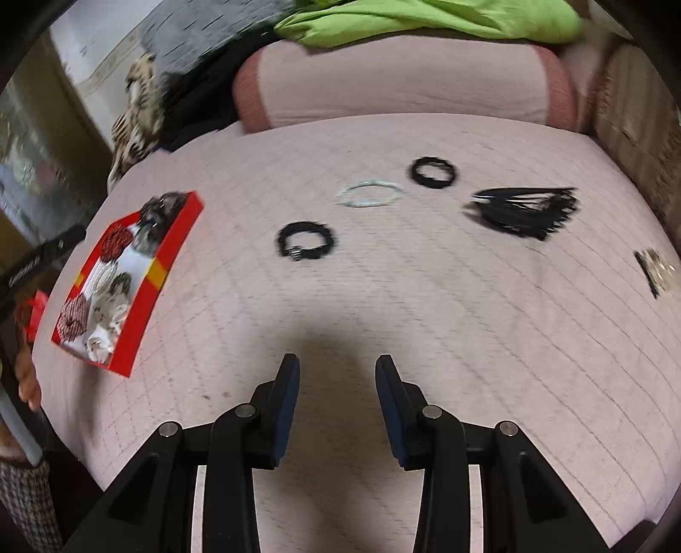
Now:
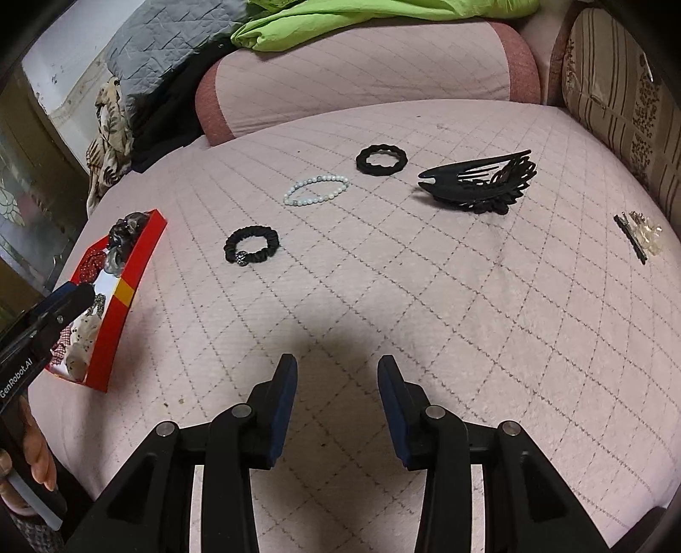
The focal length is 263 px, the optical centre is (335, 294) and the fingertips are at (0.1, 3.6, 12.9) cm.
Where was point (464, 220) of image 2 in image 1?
[509, 242]
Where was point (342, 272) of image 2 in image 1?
[402, 279]
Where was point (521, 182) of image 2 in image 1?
[562, 214]
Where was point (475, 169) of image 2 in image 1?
[523, 195]
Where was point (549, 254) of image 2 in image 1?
[579, 281]
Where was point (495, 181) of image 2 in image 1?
[540, 210]
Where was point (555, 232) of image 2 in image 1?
[585, 261]
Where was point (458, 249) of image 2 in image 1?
[504, 269]
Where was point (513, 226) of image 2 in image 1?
[549, 252]
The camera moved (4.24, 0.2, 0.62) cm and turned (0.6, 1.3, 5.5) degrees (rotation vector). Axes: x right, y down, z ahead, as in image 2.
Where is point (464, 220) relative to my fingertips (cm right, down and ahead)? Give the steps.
Same point in image 1: (509, 242)
Lens distortion: too large to triangulate
Estimated depth ~ 20.2 cm
Right of the camera ~ 11.2 cm
Down from the camera ~ -6.5 cm
From the fingertips = (right, down, depth) - fingertips = (11.2, -6.5, 20.2) - (0.1, 3.6, 12.9) = (11.1, -10.1, 7.3) cm
Between the fingers? no
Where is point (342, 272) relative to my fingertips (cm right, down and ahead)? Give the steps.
Same point in image 1: (402, 279)
Lens distortion: small
Without the rotation = (402, 279) rotated by (-0.6, -1.3, -5.5) degrees = (394, 276)
Shift in x = 394 - 342 = 52 px
Pixels from centre = 394 - 335 = 59 px
Depth = (focal length * move right - pixels from centre * move ahead) / shift = (263 * 4.24 - 59 * 0.62) / 52 = (1115.12 - 36.58) / 52 = 1078.54 / 52 = 20.7 cm
Right of the camera = (x - centre x) * depth / focal length = (342 - 335) * 20.7 / 263 = 0.6 cm
Down from the camera = (y - centre y) * depth / focal length = (272 - 294) * 20.7 / 263 = -1.7 cm
From the fingertips = (right, down, depth) - fingertips = (0.6, -1.7, 20.7) - (0.1, 3.6, 12.9) = (0.5, -5.3, 7.8) cm
Between the fingers? no
